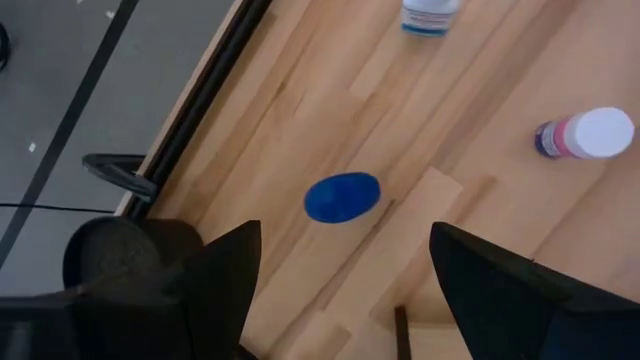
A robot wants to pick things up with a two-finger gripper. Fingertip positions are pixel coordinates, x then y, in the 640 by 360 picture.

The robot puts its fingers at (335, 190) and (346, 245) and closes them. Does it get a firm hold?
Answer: No

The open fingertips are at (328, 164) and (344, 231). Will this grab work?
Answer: Yes

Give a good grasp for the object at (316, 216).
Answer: [[336, 163], [352, 228]]

